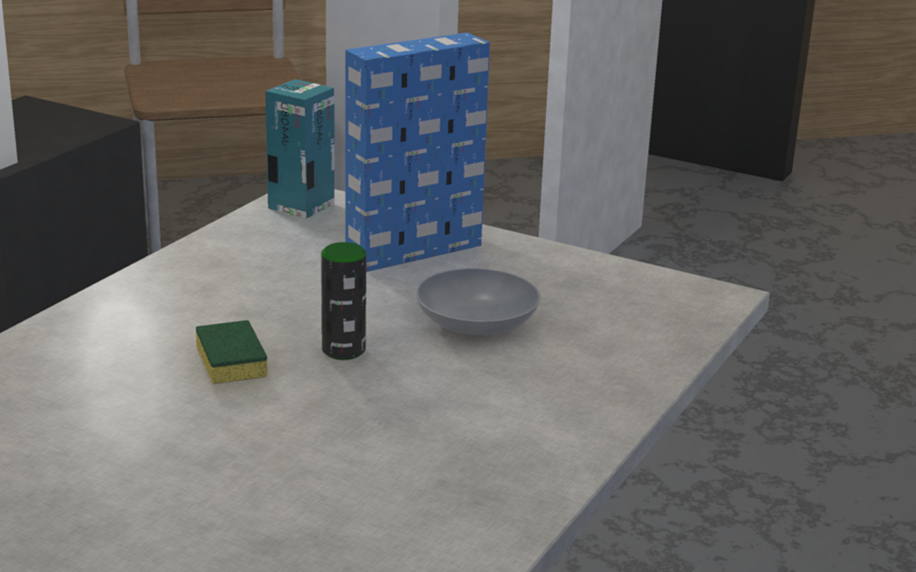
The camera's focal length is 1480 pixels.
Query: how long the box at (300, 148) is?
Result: The physical length of the box at (300, 148) comes to roughly 0.20m.
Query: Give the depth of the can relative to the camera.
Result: In camera coordinates, the can has a depth of 1.72m.
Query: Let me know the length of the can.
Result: The overall length of the can works out to 0.14m.
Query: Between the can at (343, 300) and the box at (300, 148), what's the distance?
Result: The vector from the can at (343, 300) to the box at (300, 148) has a length of 0.45m.
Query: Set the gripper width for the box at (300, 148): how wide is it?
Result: To grasp the box at (300, 148), the gripper must open about 0.10m.
